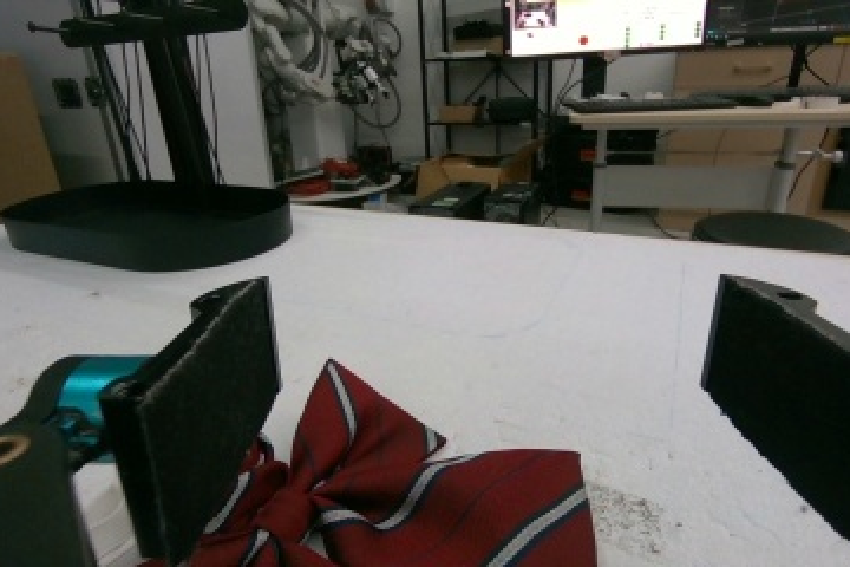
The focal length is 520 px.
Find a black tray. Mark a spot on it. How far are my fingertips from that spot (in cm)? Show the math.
Where the fingertips would meet: pixel (477, 312), depth ≈ 11.2 cm
Black tray: pixel (112, 239), depth ≈ 38.5 cm
Ahead = object depth − fingertip depth = 38.5 − 11.2 = 27.3 cm
Right of the fingertips ≈ -25.4 cm
Down from the fingertips ≈ -3.9 cm
Total distance = √(ahead² + right² + down²) = √(27.3² + (-25.4)² + (-3.9)²) = 37.5 cm
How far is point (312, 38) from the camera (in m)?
2.971
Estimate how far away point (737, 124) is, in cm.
127.1
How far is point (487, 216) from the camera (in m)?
1.860
